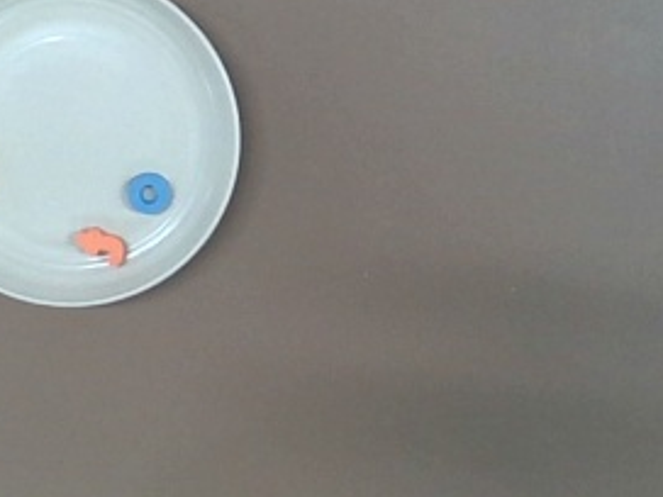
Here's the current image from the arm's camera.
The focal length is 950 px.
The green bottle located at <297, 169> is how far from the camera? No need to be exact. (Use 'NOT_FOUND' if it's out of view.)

NOT_FOUND

